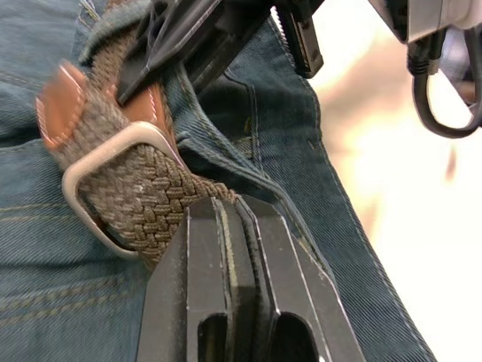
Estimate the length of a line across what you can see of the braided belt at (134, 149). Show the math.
True size ~ 4.2 cm
Edges: (64, 191), (173, 126)
Size in pixels = sqrt((173 - 64)**2 + (191 - 126)**2) = 127 px
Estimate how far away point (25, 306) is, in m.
0.134
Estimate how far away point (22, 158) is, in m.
0.168
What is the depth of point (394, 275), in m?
0.172
